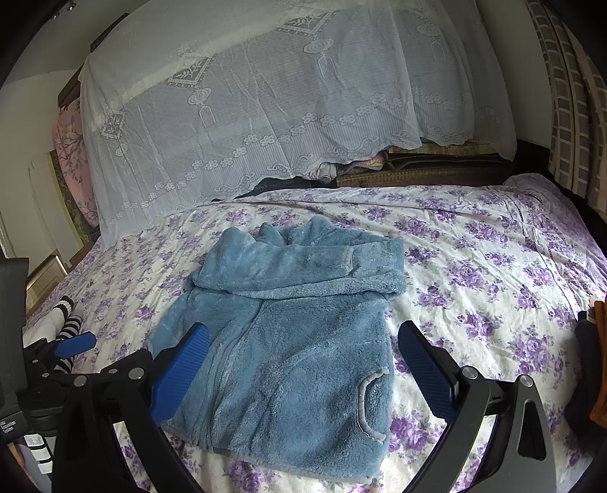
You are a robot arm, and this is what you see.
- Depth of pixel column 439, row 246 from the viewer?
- From where the picture was taken, pixel column 439, row 246 is about 37.4cm away.
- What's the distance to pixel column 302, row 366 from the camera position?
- The photo places pixel column 302, row 366 at a depth of 22.0cm.
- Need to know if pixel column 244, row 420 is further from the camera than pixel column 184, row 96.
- no
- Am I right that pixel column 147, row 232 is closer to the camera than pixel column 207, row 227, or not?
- no
